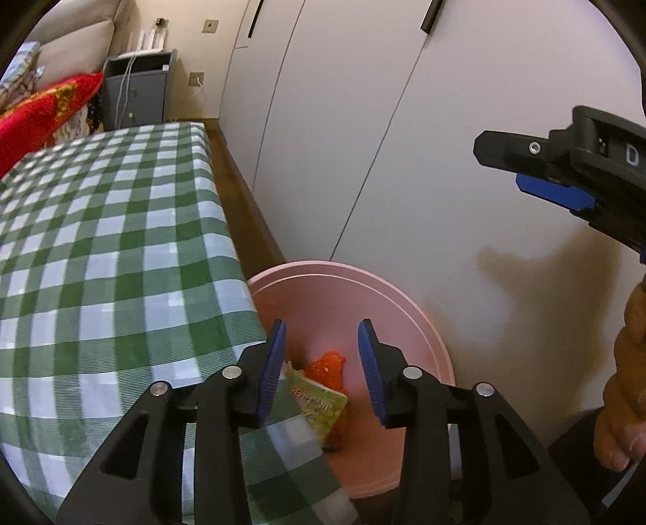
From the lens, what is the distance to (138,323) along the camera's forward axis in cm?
13.7

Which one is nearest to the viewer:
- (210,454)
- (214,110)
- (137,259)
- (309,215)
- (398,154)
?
(210,454)

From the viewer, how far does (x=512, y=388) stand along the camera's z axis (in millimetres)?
185

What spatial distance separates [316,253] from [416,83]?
0.345 meters

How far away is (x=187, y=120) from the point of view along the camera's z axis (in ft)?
3.755

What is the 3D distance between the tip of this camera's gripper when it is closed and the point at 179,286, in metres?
0.121

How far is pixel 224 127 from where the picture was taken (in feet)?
3.532

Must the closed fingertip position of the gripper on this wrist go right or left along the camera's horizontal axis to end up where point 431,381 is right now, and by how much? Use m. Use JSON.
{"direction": "right", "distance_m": 0.036}

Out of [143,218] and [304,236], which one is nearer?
[143,218]

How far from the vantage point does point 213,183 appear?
29.1 centimetres

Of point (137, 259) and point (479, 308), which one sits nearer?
point (137, 259)

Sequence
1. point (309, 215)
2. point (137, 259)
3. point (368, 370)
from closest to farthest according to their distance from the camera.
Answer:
point (368, 370) < point (137, 259) < point (309, 215)

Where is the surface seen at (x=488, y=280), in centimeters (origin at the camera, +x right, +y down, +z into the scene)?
(16.6, 1.7, 21.0)

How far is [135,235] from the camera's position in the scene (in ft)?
0.616

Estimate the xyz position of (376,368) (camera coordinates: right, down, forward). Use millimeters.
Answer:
(19, 38, 84)

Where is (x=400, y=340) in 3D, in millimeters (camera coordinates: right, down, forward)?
(99, 99, 299)

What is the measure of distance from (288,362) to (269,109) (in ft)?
2.079

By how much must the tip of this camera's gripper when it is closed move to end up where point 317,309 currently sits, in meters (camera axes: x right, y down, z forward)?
(-0.007, 0.027, 0.197)

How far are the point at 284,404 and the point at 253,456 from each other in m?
0.041

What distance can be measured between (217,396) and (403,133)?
312mm

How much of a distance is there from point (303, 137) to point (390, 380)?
0.485 m

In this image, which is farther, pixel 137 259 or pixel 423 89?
pixel 423 89

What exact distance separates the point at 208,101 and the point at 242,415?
1.610m

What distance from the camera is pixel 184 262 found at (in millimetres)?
189

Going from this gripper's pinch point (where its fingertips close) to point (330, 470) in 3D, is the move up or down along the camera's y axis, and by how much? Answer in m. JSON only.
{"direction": "down", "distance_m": 0.093}

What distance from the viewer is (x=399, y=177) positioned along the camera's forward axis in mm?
285

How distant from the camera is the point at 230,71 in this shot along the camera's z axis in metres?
0.974
